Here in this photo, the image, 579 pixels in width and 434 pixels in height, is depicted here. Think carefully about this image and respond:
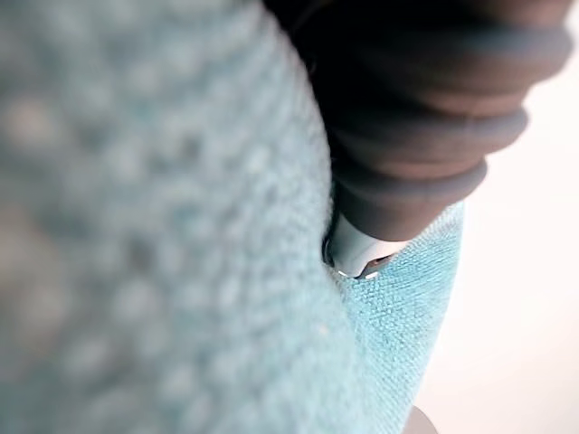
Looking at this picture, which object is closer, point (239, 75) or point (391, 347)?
point (239, 75)

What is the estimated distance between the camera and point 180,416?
38mm

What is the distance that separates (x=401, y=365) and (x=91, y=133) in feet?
0.362

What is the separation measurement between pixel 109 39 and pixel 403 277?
102 mm

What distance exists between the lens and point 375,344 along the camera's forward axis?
97mm

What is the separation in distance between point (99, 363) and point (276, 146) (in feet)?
0.146

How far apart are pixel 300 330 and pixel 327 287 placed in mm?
20

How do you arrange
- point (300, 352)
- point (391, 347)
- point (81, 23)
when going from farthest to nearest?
1. point (391, 347)
2. point (300, 352)
3. point (81, 23)

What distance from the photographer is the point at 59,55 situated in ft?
0.108

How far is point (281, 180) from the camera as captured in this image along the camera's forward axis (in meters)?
0.057

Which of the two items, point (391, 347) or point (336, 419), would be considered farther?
point (391, 347)

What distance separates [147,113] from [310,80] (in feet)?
0.132

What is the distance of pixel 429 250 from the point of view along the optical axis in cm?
10.6

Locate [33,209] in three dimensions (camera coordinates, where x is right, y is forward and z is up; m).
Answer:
(-0.032, 0.034, 0.002)

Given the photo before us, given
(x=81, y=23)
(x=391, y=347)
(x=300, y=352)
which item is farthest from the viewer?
(x=391, y=347)

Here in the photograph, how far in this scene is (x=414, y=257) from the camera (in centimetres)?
10.3

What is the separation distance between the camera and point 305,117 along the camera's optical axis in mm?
62

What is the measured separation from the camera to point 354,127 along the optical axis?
0.203ft

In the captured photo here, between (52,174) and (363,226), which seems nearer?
(52,174)

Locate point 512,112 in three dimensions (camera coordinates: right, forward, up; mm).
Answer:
(38, 49, 20)

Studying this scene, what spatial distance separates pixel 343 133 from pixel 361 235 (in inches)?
1.14

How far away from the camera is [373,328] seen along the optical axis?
0.099 metres

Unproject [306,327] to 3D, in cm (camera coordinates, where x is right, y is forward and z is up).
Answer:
(0.2, 6.4, -2.4)
